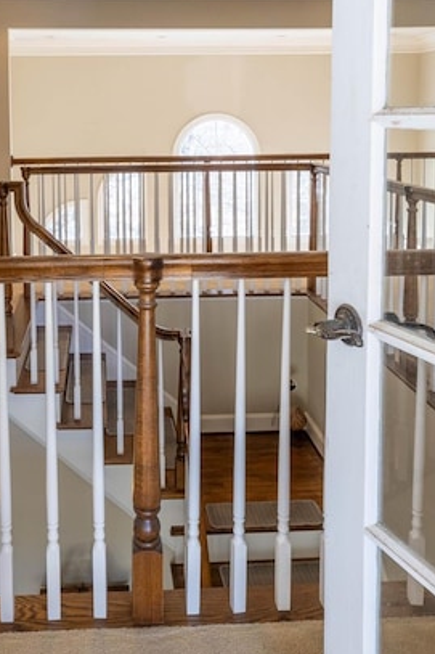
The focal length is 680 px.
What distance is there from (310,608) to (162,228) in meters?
4.91

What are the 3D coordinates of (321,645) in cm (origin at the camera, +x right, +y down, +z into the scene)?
(24, 75, 198)

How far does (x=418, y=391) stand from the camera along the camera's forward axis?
1.17 m

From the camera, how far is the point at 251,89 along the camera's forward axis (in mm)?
8586

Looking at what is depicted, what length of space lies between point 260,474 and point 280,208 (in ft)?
6.96

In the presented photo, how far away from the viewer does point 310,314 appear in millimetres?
5343

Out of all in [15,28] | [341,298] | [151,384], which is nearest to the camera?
[341,298]

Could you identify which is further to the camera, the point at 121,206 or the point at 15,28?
the point at 121,206

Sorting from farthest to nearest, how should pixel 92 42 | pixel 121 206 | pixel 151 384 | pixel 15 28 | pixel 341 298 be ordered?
pixel 92 42 > pixel 121 206 > pixel 15 28 > pixel 151 384 > pixel 341 298

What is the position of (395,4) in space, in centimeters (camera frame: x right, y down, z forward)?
(29, -51, 102)

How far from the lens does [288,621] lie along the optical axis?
2042 millimetres

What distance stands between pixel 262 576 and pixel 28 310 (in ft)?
7.98

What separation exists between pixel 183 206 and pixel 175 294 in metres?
0.94

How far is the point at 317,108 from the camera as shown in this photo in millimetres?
8813

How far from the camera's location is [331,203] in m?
1.23

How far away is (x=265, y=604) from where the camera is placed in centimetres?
212

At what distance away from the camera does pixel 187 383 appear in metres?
4.20

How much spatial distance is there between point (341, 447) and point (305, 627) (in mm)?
885

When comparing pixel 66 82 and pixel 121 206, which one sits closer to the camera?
pixel 121 206

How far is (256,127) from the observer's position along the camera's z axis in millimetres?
8696

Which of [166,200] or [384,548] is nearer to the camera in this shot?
[384,548]

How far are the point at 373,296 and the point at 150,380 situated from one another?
829mm

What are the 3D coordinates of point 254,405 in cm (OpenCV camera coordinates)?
(29, 61, 632)
